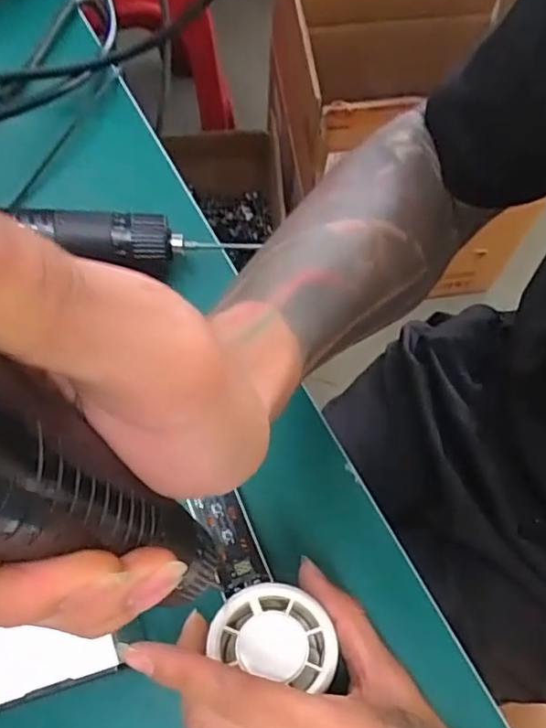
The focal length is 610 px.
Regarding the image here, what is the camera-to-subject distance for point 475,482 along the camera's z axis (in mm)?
461

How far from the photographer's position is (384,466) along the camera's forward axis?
453 mm

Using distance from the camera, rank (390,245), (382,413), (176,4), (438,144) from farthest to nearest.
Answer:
(176,4)
(382,413)
(438,144)
(390,245)

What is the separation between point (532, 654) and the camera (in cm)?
41.1

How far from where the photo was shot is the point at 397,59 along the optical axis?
1.28 metres

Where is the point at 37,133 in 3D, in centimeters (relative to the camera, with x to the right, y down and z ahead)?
(-15.5, -14.5, 44.2)

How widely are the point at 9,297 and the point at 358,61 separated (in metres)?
1.29

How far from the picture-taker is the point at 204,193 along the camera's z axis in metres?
1.17

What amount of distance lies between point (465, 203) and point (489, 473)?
0.22 meters

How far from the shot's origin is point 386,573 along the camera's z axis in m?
0.32

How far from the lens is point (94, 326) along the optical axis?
0.364 feet

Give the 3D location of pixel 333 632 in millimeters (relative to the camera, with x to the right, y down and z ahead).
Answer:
(27, 119, 251)

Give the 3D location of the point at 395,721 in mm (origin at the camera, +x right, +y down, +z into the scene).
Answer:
(50, 144, 221)

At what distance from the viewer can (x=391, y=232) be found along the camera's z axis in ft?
0.94

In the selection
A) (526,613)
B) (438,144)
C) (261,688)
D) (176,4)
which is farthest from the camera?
(176,4)

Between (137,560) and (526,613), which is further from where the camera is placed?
(526,613)

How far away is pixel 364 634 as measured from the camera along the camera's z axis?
25.6cm

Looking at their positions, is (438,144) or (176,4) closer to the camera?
(438,144)

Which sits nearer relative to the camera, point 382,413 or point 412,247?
point 412,247

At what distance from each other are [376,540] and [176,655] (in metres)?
0.15

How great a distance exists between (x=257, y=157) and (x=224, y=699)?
103.0cm

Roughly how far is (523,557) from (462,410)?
12.1 centimetres

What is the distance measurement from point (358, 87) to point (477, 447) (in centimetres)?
103.1
